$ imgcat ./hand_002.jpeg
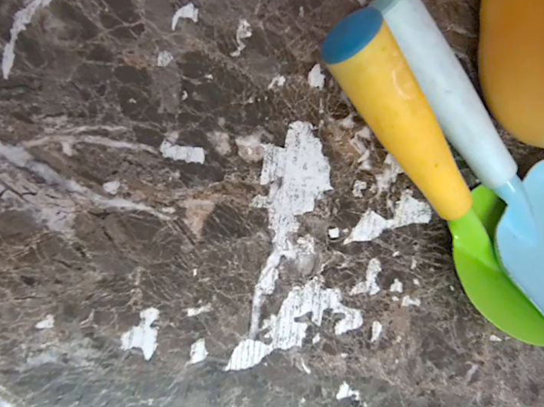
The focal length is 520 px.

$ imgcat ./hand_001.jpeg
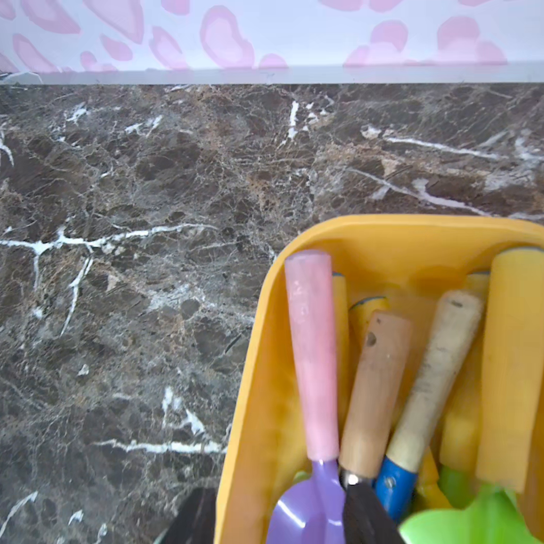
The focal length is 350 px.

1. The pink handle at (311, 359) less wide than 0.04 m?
Yes.
